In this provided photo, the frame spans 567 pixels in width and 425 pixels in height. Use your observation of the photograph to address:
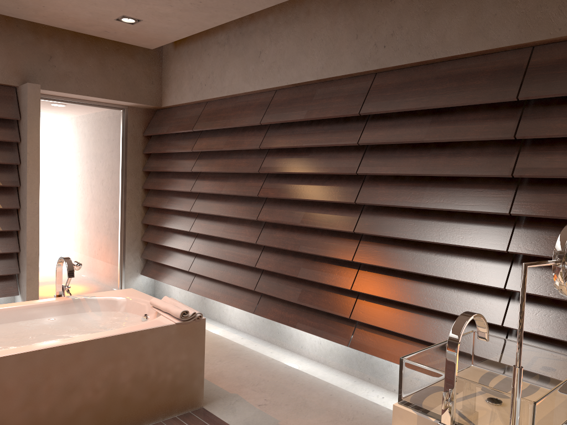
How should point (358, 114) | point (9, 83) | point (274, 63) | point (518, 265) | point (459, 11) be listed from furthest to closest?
point (9, 83), point (274, 63), point (358, 114), point (459, 11), point (518, 265)

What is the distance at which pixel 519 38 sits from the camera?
2.48 m

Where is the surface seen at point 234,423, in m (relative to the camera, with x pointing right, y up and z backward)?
(-0.25, -1.10, -2.55)

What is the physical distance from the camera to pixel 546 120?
2355 mm

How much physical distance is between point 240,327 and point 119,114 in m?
2.56

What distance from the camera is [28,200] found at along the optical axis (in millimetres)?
4104

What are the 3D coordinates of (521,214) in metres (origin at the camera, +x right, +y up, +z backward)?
(1.17, -0.01, -2.41)

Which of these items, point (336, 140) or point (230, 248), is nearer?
point (336, 140)

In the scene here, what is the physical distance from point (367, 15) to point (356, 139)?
80 cm

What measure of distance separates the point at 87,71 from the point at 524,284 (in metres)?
4.52

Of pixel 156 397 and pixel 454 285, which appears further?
pixel 454 285

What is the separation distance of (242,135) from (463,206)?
2.06 metres

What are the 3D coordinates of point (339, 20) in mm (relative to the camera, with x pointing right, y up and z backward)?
(382, 1305, -3341)

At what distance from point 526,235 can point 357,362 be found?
1504 mm

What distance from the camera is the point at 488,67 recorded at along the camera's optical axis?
2628 millimetres

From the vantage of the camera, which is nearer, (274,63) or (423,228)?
(423,228)

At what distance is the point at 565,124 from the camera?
7.48 feet

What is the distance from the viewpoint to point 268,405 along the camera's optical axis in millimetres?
2772

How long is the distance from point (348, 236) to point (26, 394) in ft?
6.74

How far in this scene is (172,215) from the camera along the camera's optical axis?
196 inches

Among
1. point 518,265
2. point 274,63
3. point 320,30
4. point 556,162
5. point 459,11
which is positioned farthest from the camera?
point 274,63

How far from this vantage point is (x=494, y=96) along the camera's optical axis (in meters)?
2.50

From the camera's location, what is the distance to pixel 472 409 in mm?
1143
